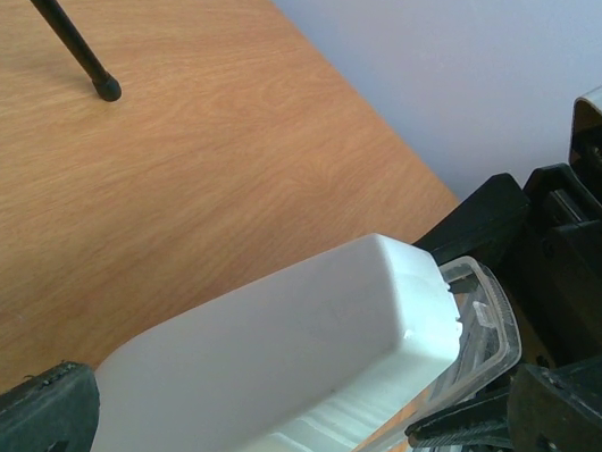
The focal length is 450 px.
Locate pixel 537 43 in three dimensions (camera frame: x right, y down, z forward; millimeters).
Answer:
(304, -234, 569)

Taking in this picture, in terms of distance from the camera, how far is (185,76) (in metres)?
0.455

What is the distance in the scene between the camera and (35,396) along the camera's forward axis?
0.076 metres

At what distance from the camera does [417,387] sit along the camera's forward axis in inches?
5.05

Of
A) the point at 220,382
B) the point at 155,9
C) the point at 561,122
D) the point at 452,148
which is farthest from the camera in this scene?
the point at 452,148

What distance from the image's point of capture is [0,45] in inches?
13.52

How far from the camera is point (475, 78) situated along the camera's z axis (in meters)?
0.619

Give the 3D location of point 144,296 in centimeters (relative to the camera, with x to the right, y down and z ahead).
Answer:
(-10.4, 4.7, 29.5)

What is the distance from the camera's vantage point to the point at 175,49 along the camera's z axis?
18.59 inches

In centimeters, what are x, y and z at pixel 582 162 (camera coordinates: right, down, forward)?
(9.6, -2.1, 15.1)

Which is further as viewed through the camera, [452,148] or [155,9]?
[452,148]

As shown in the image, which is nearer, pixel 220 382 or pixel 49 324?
pixel 220 382

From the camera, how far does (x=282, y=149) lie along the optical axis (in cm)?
48.0

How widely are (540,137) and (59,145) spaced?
58.3cm

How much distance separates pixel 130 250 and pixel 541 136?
21.91 inches

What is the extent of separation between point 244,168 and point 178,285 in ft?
0.498

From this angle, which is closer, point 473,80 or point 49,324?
point 49,324

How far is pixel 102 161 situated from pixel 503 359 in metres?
0.307

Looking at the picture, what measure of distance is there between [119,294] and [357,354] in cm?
21.3

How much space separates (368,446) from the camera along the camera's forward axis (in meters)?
0.160

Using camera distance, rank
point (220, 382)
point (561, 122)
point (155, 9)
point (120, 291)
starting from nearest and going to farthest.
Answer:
point (220, 382) → point (120, 291) → point (155, 9) → point (561, 122)

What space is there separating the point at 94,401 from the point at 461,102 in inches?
25.50

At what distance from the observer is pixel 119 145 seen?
1.167 ft
